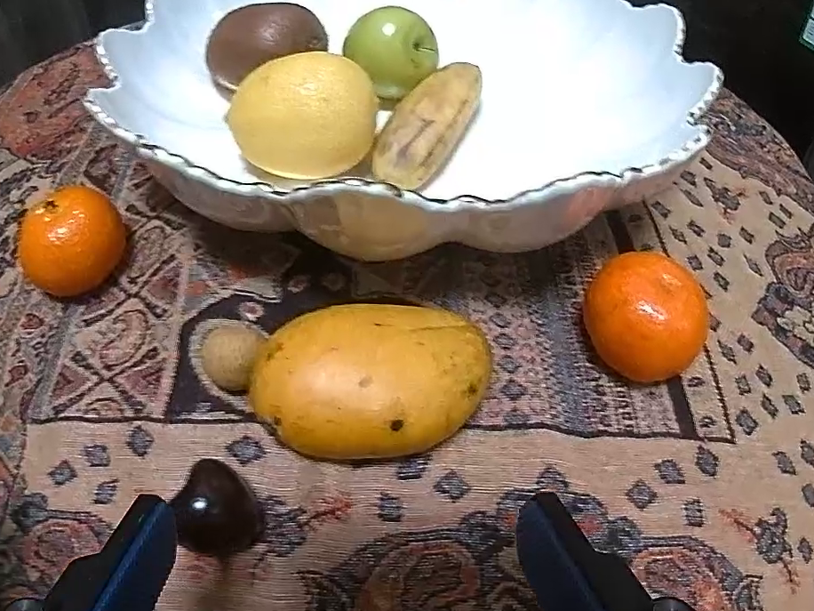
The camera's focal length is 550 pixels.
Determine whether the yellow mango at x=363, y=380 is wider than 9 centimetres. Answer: no
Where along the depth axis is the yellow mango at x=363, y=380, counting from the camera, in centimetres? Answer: Around 15.1 centimetres.
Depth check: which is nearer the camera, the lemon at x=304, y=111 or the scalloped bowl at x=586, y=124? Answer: The lemon, by the look of it.
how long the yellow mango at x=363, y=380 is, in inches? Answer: Looks like 2.8 inches.
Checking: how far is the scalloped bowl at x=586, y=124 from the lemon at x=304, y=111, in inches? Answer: They're about 5.5 inches apart.
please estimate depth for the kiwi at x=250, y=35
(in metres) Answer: About 0.233 metres.
